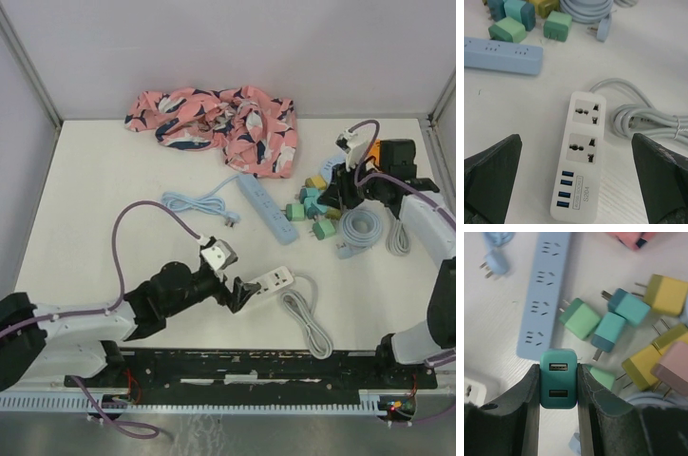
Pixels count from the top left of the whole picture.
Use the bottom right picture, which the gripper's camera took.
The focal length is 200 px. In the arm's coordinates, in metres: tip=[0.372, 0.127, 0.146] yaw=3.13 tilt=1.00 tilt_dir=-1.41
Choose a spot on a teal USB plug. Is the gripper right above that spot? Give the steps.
Teal USB plug: pixel (559, 386)
Spot straight below the gripper: (559, 367)
Error right in the image ≈ 0.004 m
Error up in the image ≈ -0.013 m
Image right, in the arm's axes = (cos(yaw), sin(yaw)) = (cos(3.13), sin(3.13)) = (-1.000, 0.012)
Image up, in the arm's axes = (-sin(yaw), cos(yaw)) = (-0.012, -1.000)
Move = error right * image right + error up * image up = 0.004 * (-1.000, 0.012) + (-0.013) * (-0.012, -1.000) = (-0.004, 0.013) m
Target = tip + move = (0.372, 0.127) + (-0.004, 0.013) = (0.368, 0.140) m
Distance to move = sqrt((-0.004)^2 + 0.013^2) = 0.014 m
Lined up (within 0.02 m)? 0.014 < 0.02, so yes
